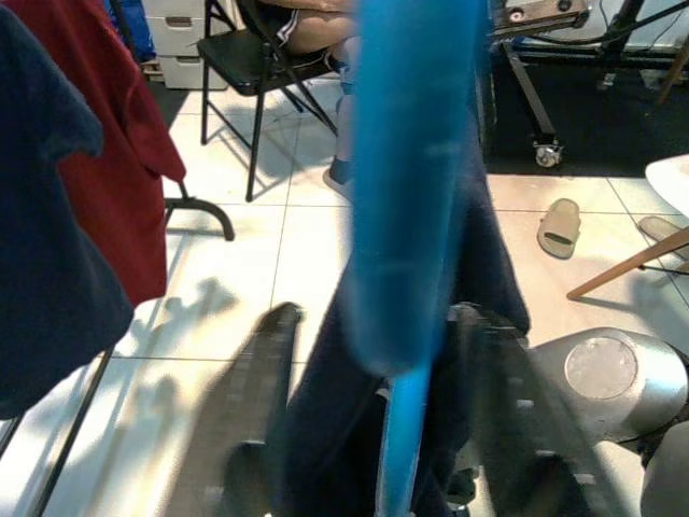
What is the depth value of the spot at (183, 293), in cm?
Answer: Its depth is about 119.5 centimetres.
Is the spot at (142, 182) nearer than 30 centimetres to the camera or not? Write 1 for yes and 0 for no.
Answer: 0
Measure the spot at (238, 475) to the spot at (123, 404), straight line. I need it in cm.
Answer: Straight line: 107.4 centimetres.
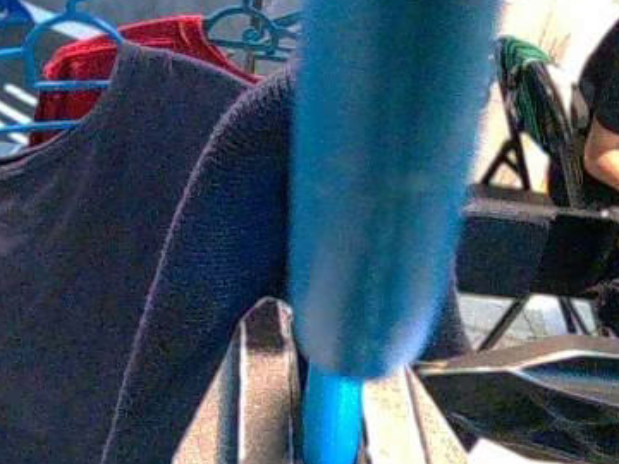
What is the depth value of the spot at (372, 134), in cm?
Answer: Its depth is about 5.2 centimetres.
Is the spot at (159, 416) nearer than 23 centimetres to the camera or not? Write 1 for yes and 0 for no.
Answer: 1
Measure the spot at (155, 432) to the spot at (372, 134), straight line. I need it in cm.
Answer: Straight line: 8.6 centimetres.
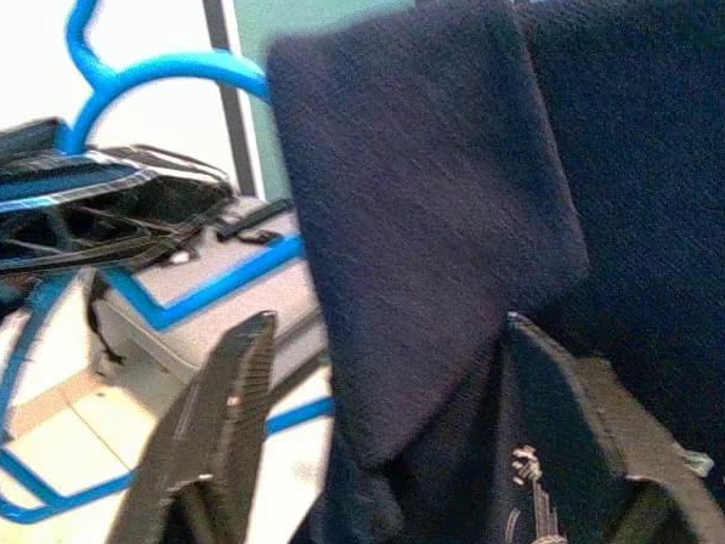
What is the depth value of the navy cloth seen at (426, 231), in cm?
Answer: Its depth is about 10.0 centimetres.
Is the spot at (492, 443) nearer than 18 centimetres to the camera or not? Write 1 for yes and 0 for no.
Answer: 1
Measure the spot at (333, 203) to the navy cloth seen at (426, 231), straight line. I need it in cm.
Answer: Straight line: 2.0 centimetres.
